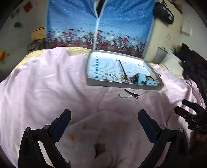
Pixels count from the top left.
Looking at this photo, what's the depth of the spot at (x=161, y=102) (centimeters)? I'd estimate 23.8cm.
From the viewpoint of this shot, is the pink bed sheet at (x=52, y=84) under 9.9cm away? nope
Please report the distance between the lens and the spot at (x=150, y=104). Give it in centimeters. 22.9cm from the camera.
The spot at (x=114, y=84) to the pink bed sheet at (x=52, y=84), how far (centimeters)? It comes to 19.9cm.
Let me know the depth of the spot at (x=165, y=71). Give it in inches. Maybe 18.9in.
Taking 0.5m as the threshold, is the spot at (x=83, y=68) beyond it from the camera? nope
